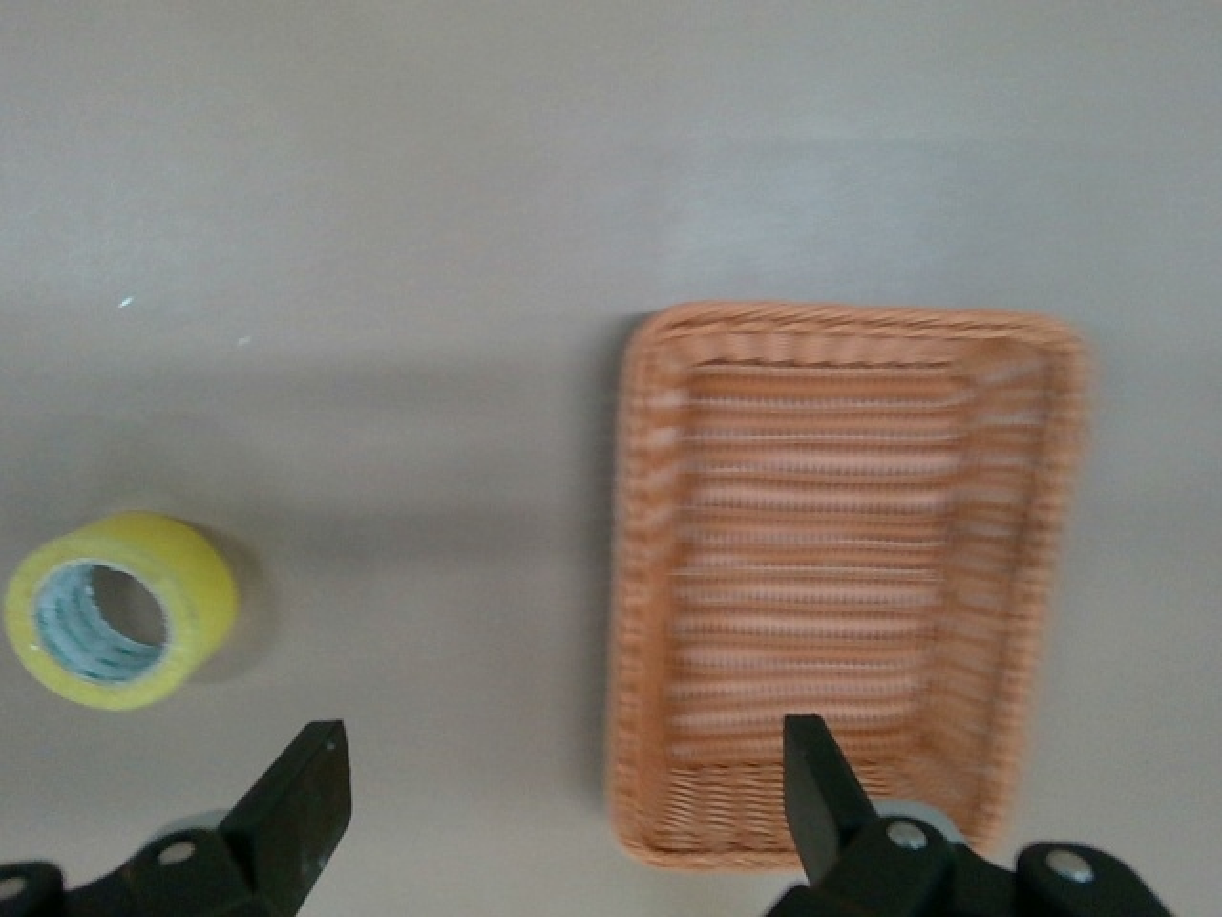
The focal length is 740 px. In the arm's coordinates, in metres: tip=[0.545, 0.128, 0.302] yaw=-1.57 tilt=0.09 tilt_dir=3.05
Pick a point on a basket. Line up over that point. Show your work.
Basket: pixel (846, 476)
Where the gripper would land: (596, 460)
Error right in the image ≈ 0.155 m
Error up in the image ≈ -0.014 m
Image right, in the arm's axes = (cos(yaw), sin(yaw)) = (cos(-1.57), sin(-1.57)) = (0.001, -1.000)
Image up, in the arm's axes = (-sin(yaw), cos(yaw)) = (1.000, 0.001)
Move = error right · image right + error up · image up = 0.155 · (0.001, -1.000) + (-0.014) · (1.000, 0.001) = (-0.014, -0.155) m
Target = tip + move = (0.545, 0.128) + (-0.014, -0.155) = (0.531, -0.027) m
Distance to move = √((-0.014)² + (-0.155)²) = 0.156 m
Lined up before the move (within 0.02 m)? 0.156 ≥ 0.02, so no
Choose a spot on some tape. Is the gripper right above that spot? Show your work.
Tape: pixel (62, 635)
Where the gripper would land: (596, 460)
Error right in the image ≈ -0.316 m
Error up in the image ≈ -0.093 m
Image right, in the arm's axes = (cos(yaw), sin(yaw)) = (cos(-1.57), sin(-1.57)) = (0.001, -1.000)
Image up, in the arm's axes = (-sin(yaw), cos(yaw)) = (1.000, 0.001)
Move = error right · image right + error up · image up = -0.316 · (0.001, -1.000) + (-0.093) · (1.000, 0.001) = (-0.093, 0.316) m
Target = tip + move = (0.545, 0.128) + (-0.093, 0.316) = (0.452, 0.444) m
Distance to move = √((-0.093)² + 0.316²) = 0.329 m
Lined up (within 0.02 m)? 0.329 ≥ 0.02, so no
